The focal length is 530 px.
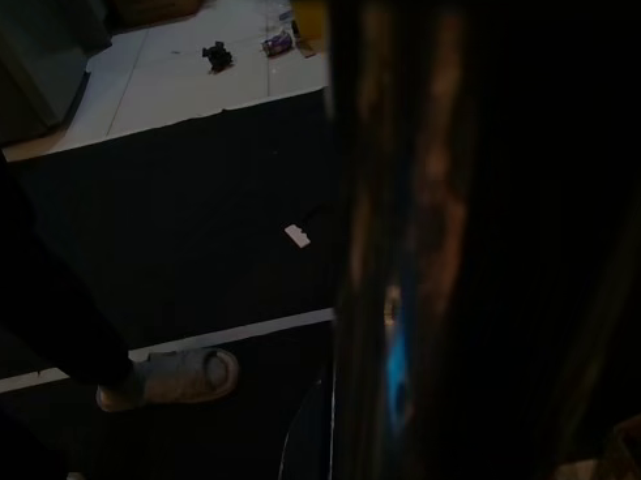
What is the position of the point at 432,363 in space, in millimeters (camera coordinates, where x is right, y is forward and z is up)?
(15, 67, -16)

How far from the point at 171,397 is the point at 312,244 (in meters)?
0.41

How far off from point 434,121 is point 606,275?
30 millimetres

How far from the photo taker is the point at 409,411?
0.225 feet

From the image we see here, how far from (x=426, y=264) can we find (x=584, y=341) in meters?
0.03

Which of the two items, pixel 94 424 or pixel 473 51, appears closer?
pixel 473 51

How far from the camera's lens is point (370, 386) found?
0.237ft

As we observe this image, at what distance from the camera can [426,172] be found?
6.2cm

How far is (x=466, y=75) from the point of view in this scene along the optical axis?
0.191 ft

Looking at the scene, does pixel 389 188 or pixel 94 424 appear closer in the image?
pixel 389 188

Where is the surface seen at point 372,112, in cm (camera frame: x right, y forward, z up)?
(0.7, 6.6, 1.6)

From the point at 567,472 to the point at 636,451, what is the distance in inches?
4.16

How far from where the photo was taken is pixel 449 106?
60 millimetres

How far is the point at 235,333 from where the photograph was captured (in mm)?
1011

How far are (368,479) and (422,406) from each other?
1.4 cm

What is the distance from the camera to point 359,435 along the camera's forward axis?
0.07 m

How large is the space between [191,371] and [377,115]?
0.93m

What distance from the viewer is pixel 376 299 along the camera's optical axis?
0.07 m

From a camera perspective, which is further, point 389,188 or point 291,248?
point 291,248

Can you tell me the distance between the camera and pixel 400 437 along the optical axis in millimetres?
69

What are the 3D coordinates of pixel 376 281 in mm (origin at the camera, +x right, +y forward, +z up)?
(8, 71, -6)
